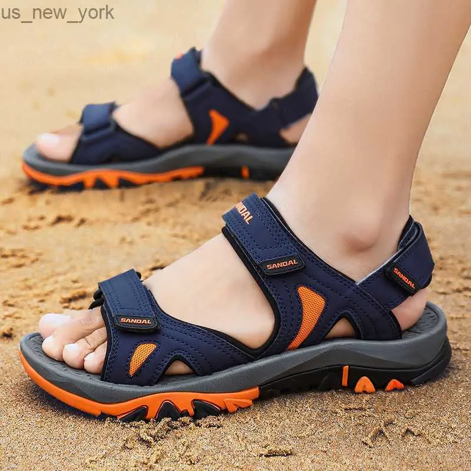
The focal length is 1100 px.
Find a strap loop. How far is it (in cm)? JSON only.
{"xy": [128, 303], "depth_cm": 72.0}
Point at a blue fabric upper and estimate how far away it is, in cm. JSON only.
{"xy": [279, 290], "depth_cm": 71.5}
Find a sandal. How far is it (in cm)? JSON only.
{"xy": [282, 352], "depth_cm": 72.4}
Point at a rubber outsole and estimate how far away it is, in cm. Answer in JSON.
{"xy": [255, 377], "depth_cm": 71.8}
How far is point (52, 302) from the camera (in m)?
0.865
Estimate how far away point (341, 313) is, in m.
0.722
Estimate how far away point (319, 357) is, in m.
0.728
